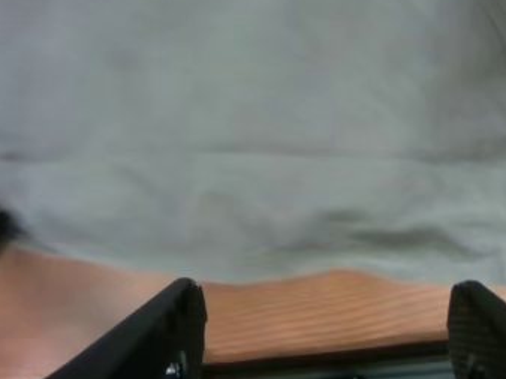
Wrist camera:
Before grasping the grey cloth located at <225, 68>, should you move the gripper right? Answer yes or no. No.
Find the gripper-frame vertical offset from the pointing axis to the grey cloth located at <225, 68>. 2.4 centimeters down.
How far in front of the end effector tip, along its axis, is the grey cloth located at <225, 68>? Roughly 22.6 centimeters.
